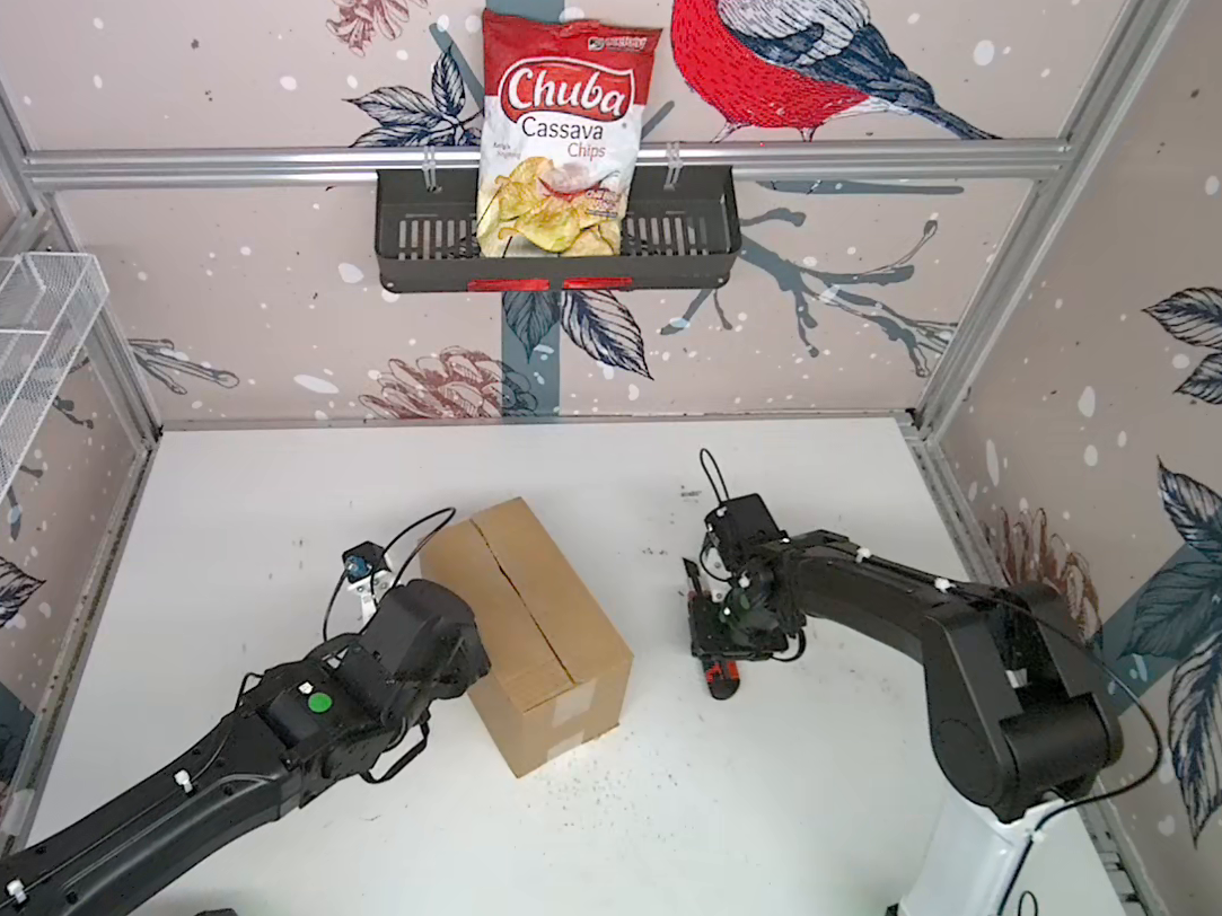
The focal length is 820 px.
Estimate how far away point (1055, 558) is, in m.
0.999
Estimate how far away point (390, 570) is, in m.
0.719
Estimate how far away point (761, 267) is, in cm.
109.8
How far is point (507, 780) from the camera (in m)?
0.894
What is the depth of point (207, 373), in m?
1.213
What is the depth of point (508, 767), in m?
0.897
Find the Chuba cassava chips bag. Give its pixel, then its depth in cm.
(539, 201), 89.0 cm
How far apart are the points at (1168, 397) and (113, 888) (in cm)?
99.1
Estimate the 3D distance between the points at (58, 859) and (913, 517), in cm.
107.3
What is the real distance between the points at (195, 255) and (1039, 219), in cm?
105.2
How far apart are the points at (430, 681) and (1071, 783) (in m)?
0.422
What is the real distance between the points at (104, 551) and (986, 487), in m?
1.241
